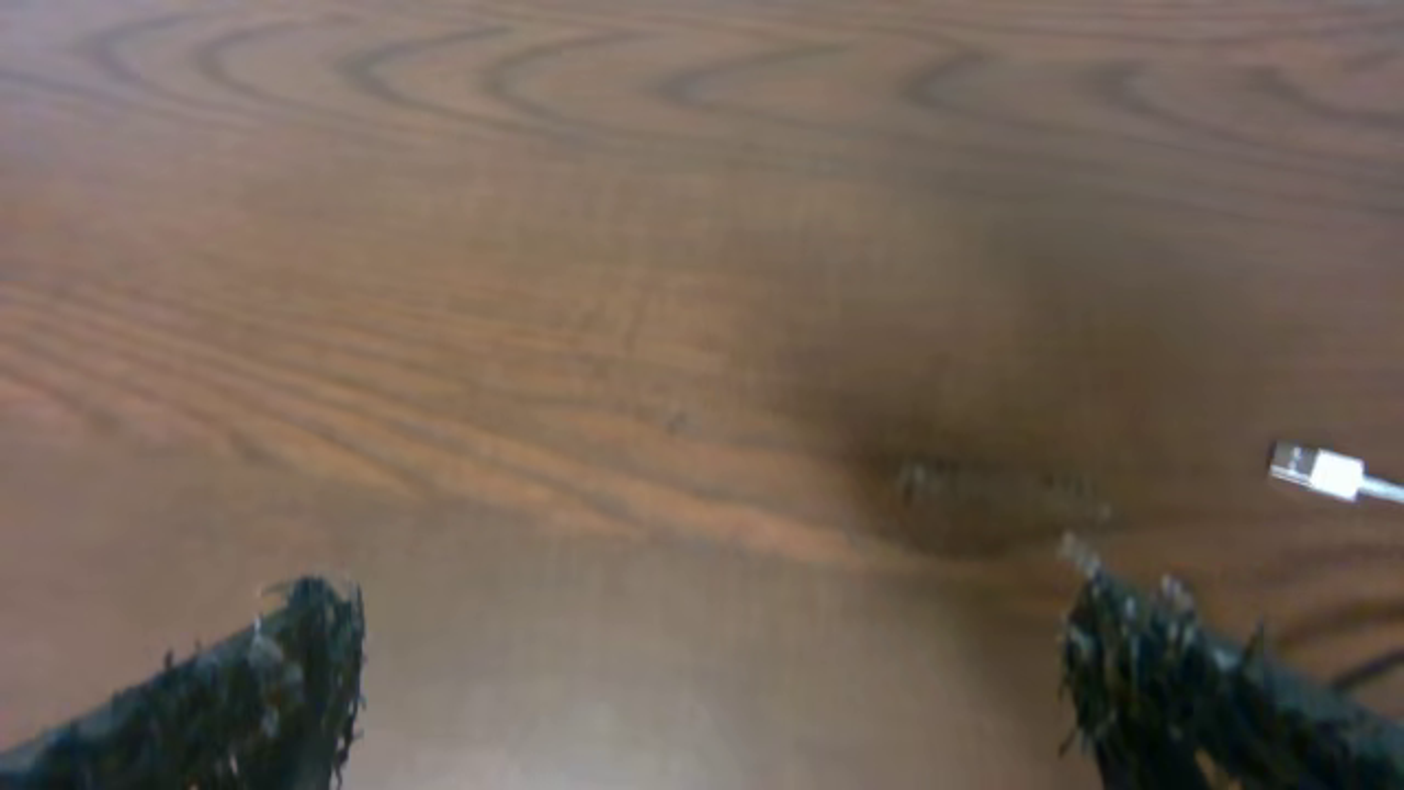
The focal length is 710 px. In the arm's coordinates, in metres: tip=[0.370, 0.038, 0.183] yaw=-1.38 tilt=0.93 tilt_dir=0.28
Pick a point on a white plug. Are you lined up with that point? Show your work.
White plug: at (1312, 466)
Spot straight below the gripper: (756, 733)
Gap right in the image ≈ 0.220 m
Gap up in the image ≈ 0.093 m
Image right, in the arm's axes = (cos(yaw), sin(yaw)) = (cos(-1.38), sin(-1.38)) = (0.190, -0.982)
Image up, in the arm's axes = (-sin(yaw), cos(yaw)) = (0.982, 0.190)
Move = gap right × image right + gap up × image up = 0.220 × (0.190, -0.982) + 0.093 × (0.982, 0.190) = (0.133, -0.198) m
Target = tip + move = (0.370, 0.038) + (0.133, -0.198) = (0.503, -0.160) m
Length of the move = √(0.133² + (-0.198)²) = 0.239 m
Lined up (within 0.02 m)? 0.239 ≥ 0.02, so no
